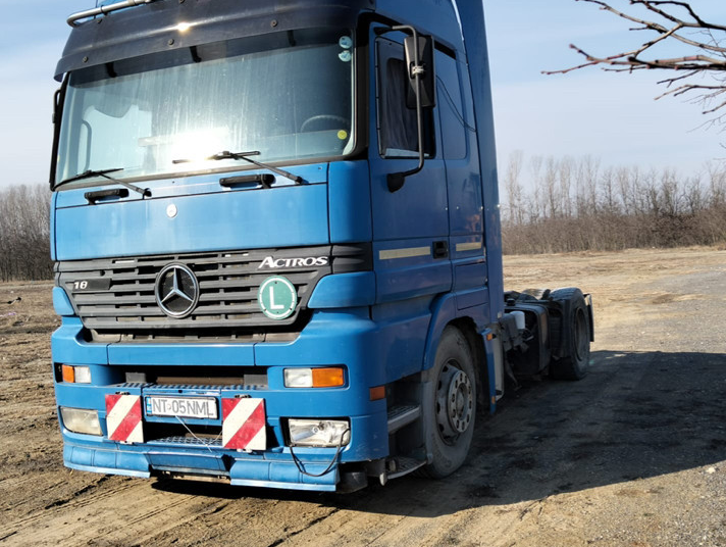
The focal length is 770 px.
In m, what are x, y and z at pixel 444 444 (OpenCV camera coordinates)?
(0.54, 1.13, 5.09)

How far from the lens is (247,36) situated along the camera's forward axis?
4.46 metres

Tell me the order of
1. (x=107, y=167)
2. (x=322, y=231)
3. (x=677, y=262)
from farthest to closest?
(x=677, y=262) > (x=107, y=167) > (x=322, y=231)

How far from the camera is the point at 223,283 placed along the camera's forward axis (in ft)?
14.4

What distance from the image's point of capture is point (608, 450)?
18.7 feet

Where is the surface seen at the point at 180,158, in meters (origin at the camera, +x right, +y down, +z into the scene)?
(-1.09, -0.69, 4.60)

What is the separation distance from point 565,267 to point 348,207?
29449mm

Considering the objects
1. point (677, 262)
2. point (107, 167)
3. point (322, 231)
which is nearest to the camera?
point (322, 231)

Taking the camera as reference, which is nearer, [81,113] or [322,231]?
[322,231]

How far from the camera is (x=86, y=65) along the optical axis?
502 cm

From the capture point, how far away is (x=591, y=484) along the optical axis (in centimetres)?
497

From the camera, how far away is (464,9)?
5.99m

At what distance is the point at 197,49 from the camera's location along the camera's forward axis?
464cm

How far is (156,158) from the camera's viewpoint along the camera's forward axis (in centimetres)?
469

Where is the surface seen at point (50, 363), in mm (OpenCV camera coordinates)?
(-4457, 1282, 11143)

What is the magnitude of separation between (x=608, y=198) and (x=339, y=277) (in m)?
51.6

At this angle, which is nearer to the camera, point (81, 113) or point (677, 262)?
point (81, 113)

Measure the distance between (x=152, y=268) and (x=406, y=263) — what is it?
1504 millimetres

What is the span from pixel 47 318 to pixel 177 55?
14.0m

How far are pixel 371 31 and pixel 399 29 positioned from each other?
166 mm

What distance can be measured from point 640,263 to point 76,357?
3035cm

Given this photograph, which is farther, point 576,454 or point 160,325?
point 576,454

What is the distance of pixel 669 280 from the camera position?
2296 centimetres
